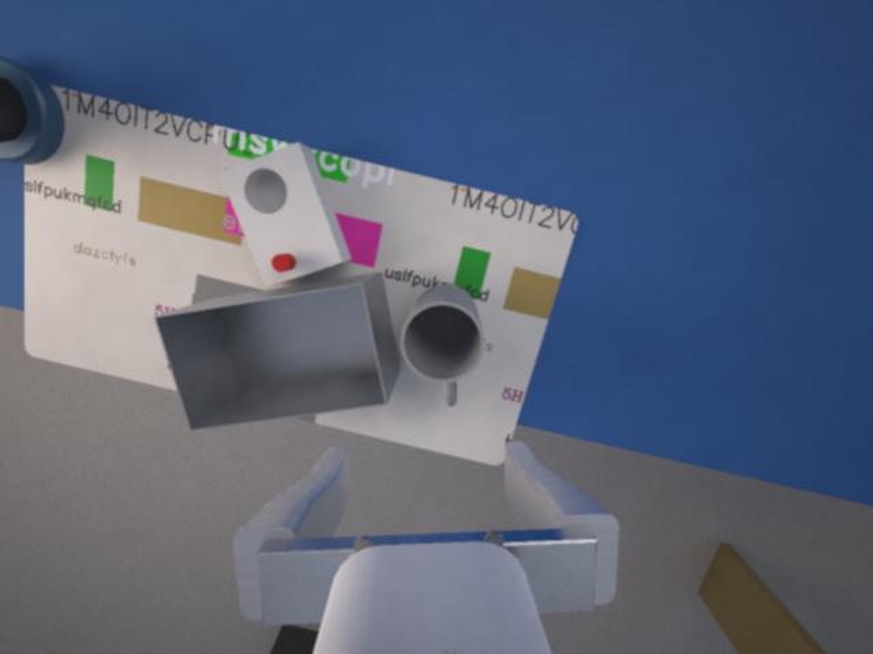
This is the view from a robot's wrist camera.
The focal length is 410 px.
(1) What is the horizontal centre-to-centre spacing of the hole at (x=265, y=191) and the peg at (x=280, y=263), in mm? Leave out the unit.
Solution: 64
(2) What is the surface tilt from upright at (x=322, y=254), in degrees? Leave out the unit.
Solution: 90
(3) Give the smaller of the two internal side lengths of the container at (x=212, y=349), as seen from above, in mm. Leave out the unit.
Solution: 101
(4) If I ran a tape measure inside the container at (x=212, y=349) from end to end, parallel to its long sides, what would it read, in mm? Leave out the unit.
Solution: 173
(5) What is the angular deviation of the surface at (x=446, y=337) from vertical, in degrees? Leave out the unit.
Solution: 89
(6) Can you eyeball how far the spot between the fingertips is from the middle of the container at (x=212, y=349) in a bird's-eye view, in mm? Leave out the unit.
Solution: 140
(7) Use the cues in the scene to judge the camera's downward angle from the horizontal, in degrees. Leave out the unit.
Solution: 76
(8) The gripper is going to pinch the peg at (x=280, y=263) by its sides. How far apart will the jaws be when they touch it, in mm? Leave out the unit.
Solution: 16
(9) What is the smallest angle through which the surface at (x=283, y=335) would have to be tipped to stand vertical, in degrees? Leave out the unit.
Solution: 90
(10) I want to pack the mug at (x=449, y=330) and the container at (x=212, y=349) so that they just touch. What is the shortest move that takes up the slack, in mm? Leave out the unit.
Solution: 22
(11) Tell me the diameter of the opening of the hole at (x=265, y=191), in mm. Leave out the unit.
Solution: 39
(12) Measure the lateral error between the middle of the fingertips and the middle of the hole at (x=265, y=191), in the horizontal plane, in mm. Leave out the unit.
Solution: 203
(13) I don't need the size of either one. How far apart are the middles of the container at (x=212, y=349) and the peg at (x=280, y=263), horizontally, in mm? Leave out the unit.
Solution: 77
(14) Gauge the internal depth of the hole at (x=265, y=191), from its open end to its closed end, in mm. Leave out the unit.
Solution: 22
